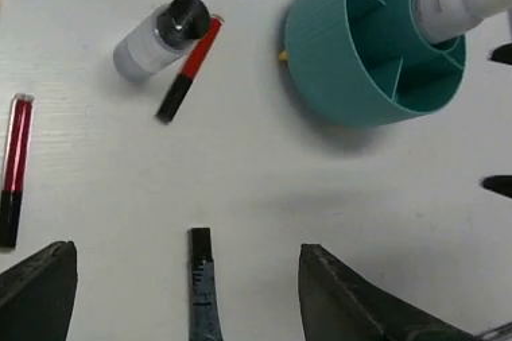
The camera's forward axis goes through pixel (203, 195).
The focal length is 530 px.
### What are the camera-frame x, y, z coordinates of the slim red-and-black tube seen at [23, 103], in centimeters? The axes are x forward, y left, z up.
[35.7, 12.2, 6.2]

